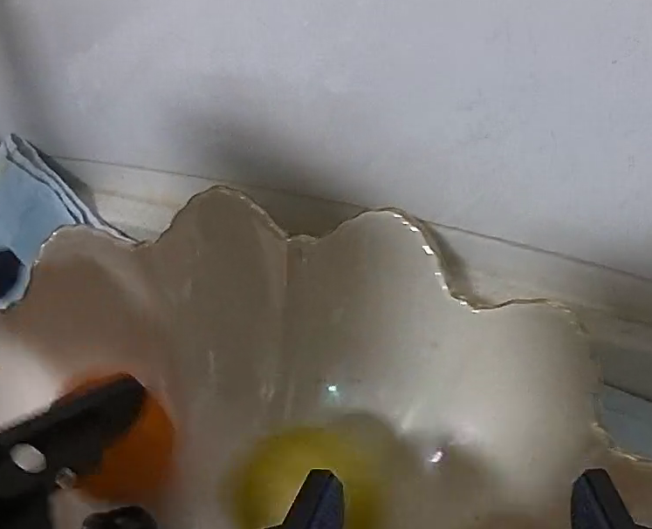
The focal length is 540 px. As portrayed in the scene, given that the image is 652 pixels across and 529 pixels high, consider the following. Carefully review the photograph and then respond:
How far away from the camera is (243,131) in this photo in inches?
7.21

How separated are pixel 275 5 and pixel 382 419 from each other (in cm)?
13.2

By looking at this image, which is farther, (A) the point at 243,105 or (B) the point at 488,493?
(A) the point at 243,105

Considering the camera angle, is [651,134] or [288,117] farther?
[288,117]

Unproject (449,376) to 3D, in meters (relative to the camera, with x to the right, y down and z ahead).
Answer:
(0.037, 0.034, 0.156)

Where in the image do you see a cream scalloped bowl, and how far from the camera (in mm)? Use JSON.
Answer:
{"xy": [519, 362], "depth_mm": 141}

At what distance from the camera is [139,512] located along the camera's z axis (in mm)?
160

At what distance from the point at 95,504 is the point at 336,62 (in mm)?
167

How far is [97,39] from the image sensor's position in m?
0.176

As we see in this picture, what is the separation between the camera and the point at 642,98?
0.370ft

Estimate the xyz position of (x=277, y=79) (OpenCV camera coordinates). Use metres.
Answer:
(-0.017, -0.057, 0.161)

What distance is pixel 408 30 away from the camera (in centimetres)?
13.0

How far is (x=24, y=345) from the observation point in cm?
18.3

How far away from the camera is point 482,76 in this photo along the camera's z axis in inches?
5.15

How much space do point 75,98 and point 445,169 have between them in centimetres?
15.8

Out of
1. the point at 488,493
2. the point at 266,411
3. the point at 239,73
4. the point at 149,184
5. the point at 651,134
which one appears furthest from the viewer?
the point at 149,184

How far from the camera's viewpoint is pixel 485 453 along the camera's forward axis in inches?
5.74

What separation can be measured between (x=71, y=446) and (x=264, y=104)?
11.6 centimetres
